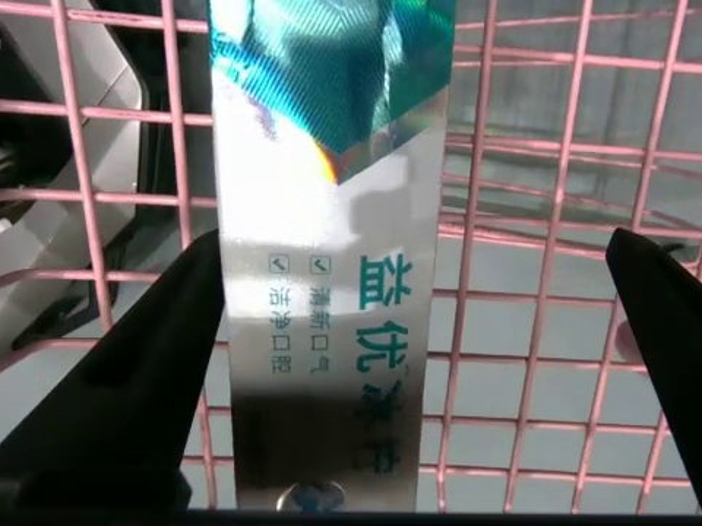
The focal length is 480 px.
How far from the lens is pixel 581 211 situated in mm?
709

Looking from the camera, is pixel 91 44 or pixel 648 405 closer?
pixel 91 44

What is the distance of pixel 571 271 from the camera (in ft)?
2.40

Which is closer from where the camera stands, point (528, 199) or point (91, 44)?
point (91, 44)

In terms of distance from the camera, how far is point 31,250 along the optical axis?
0.57 metres

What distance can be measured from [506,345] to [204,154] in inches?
22.05

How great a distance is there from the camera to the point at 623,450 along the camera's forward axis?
0.80 meters

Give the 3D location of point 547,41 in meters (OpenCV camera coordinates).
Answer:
(0.262, -0.297, 0.629)

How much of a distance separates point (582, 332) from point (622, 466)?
0.27m

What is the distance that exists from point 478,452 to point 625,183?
1.685 ft

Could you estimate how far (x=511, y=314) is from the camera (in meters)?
0.76

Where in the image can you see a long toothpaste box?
(334, 219)

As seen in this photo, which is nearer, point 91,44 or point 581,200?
point 91,44

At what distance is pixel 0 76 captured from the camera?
0.51 metres

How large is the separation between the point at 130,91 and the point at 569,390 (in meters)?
0.76

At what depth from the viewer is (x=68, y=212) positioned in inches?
21.57

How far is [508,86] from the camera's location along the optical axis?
0.67 m

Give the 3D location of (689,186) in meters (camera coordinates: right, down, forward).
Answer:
(0.494, -0.113, 0.674)
